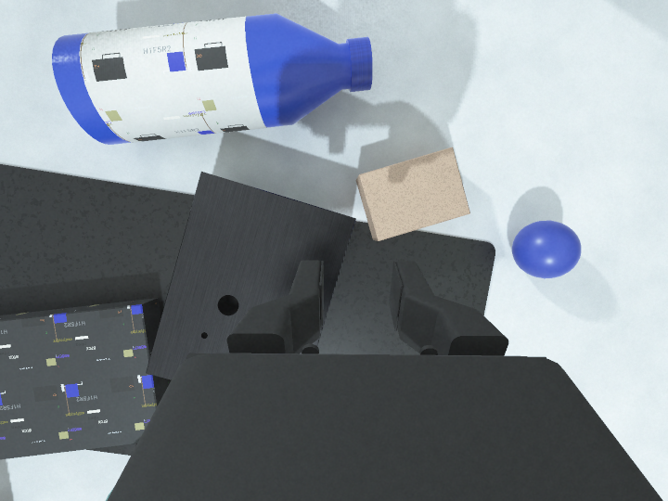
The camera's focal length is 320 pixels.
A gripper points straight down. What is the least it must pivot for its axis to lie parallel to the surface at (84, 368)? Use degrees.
About 90°
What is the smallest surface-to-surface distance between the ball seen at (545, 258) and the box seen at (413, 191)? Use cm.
About 4cm
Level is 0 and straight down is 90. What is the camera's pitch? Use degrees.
About 86°
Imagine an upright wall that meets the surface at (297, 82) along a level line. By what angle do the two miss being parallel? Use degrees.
About 45°
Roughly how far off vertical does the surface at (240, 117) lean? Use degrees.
About 22°
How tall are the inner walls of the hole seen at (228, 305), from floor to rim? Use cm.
About 2cm
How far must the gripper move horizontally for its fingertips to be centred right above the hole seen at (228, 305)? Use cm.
About 8cm
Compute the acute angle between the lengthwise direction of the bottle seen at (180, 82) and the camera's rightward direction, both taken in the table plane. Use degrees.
About 7°
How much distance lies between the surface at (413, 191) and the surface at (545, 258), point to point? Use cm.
About 10cm
